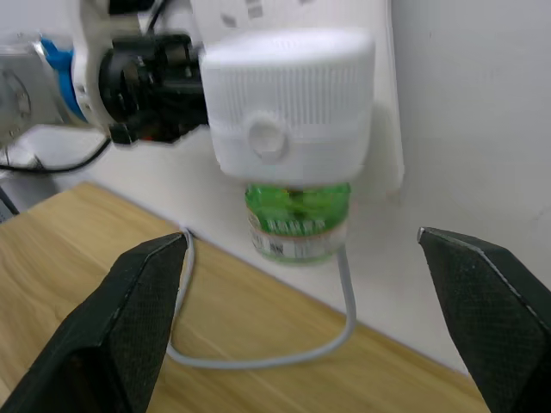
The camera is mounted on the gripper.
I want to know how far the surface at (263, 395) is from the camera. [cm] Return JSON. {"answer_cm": 30.4}
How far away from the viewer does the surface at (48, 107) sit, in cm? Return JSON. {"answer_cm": 22.1}
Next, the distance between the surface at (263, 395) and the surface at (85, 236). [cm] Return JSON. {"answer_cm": 37.0}
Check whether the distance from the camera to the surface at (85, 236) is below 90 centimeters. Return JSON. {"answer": true}
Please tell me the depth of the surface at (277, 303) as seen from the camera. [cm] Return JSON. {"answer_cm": 38.2}
